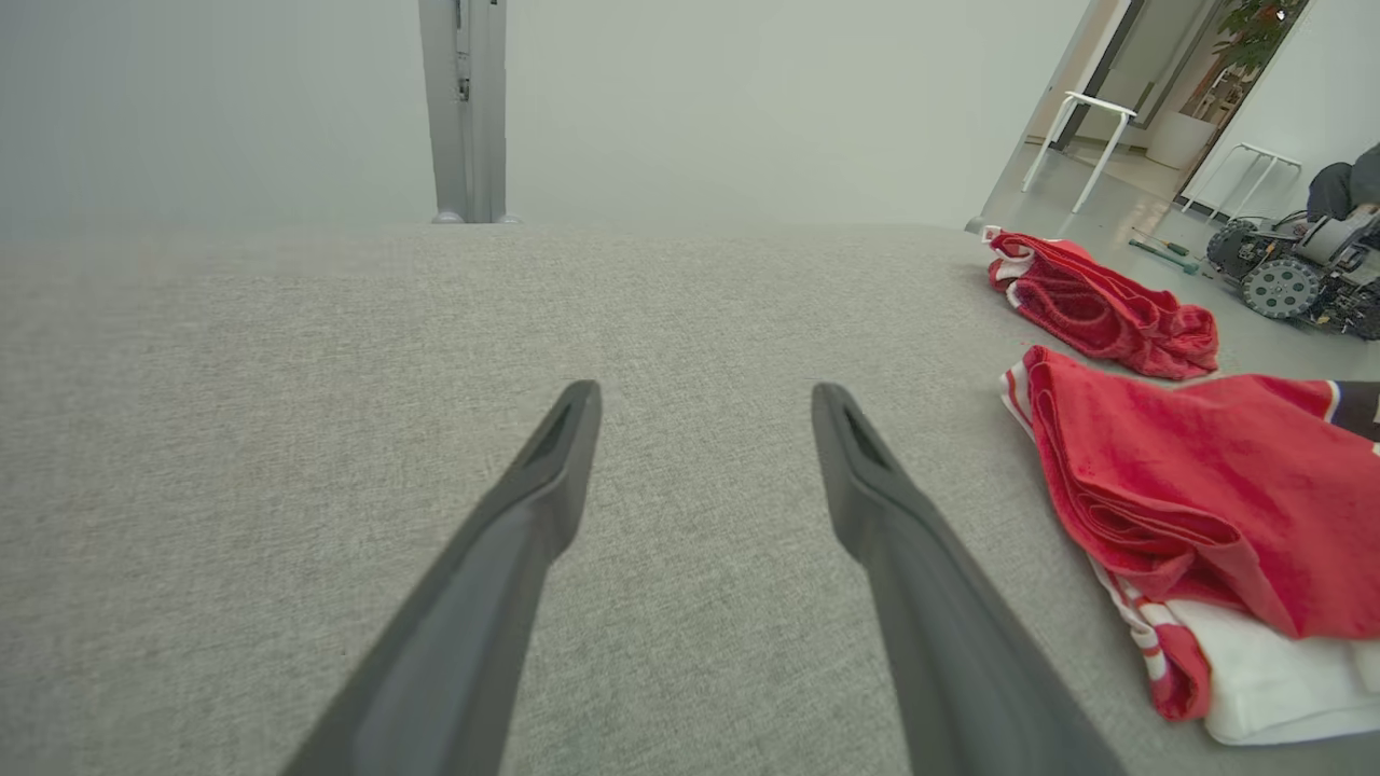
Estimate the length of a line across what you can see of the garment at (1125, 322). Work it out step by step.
True size ≈ 17.6 cm
Edge pixels: (997, 257), (1216, 368)
Apparent size = √((1216 - 997)² + (368 - 257)²) = 246 px
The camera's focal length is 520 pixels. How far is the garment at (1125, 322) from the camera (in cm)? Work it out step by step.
Depth = focal length · true size / apparent size = 520 · 17.6 / 246 = 37.2 cm
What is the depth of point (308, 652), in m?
0.13
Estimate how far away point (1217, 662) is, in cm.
17.8
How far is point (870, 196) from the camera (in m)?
0.92
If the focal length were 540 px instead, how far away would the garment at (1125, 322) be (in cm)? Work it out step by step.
Depth = focal length · true size / apparent size = 540 · 17.6 / 246 = 38.6 cm
